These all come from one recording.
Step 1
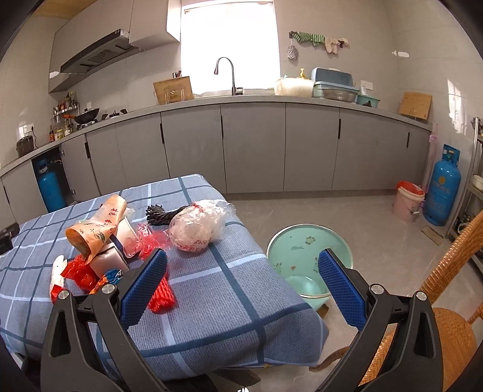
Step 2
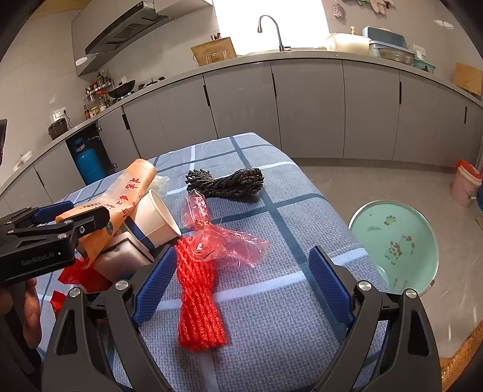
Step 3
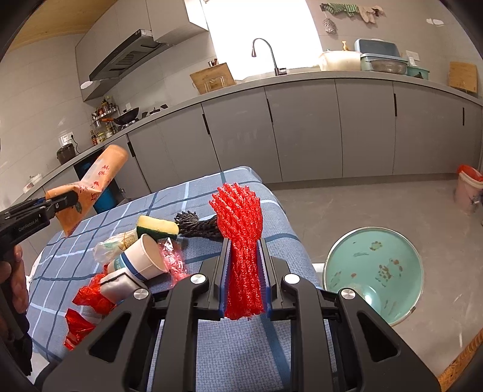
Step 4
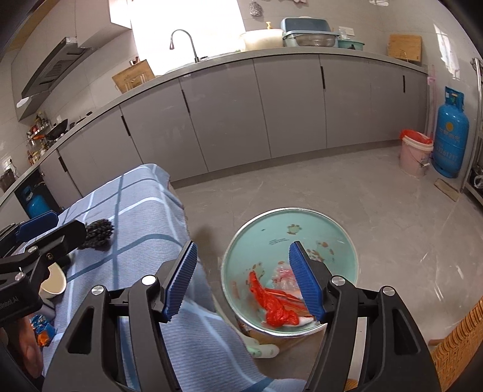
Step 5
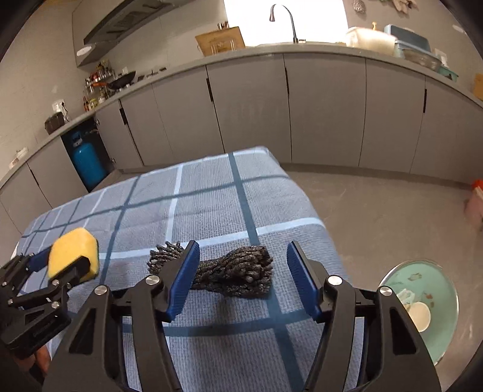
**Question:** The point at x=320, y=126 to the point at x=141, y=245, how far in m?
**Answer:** Best guess: 0.987m.

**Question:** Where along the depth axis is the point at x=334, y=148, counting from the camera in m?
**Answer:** 0.949m.

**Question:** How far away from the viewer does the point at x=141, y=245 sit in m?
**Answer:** 0.220m or so.

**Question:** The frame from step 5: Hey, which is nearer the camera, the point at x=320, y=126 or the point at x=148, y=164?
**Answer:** The point at x=320, y=126 is nearer the lens.

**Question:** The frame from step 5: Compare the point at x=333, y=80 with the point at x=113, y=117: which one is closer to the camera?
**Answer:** Looks like the point at x=333, y=80.

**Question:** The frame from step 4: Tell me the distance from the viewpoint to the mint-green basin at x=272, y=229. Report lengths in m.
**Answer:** 0.358m, roughly.

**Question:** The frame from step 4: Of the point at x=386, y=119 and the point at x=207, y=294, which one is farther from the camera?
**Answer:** The point at x=386, y=119, by depth.

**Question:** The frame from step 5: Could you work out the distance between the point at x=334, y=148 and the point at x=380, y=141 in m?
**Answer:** Just about 0.304m.

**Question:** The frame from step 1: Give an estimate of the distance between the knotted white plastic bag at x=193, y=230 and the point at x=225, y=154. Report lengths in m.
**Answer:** About 1.048m apart.

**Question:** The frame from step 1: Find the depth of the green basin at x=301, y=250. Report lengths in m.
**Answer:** 0.532m from the camera.

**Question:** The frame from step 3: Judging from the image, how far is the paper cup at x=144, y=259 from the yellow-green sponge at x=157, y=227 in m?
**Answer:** Estimated: 0.064m.

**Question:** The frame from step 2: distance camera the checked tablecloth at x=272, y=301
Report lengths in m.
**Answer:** 0.138m.

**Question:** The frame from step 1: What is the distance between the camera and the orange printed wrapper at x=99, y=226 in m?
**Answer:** Approximately 0.223m.

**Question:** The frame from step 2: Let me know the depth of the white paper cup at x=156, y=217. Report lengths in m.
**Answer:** That's 0.179m.

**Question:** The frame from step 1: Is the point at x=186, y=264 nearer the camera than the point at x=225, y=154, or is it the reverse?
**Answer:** The point at x=186, y=264 is closest.

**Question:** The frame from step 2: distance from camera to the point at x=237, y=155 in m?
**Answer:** Depth: 0.386m.

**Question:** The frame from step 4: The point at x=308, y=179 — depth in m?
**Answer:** Roughly 1.072m from the viewpoint.

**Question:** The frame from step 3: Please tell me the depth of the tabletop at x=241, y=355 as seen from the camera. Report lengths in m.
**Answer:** It's roughly 0.133m from the lens.

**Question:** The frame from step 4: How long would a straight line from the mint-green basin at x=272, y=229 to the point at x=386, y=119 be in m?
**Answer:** It comes to 1.412m.

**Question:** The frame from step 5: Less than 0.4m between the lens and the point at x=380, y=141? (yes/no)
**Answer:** No.

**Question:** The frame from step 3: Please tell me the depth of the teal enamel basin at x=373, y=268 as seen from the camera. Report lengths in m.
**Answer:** Its depth is about 0.371m.

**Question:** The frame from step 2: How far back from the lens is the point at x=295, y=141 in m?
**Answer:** Approximately 1.132m.

